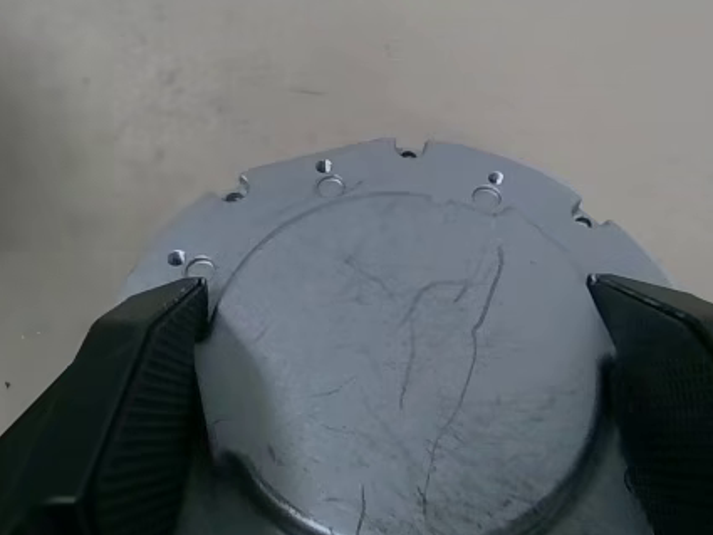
Operator: Estimate how far from the lens the lid at [405, 327] is. [centimetres] Roughly is fine. Don't use digits.
Robot: nine centimetres
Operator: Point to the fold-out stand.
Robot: not in frame
